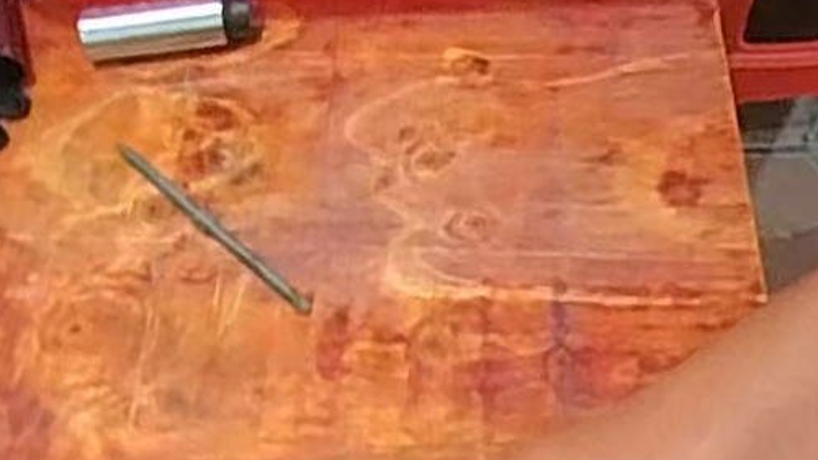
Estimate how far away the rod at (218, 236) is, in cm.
45.9
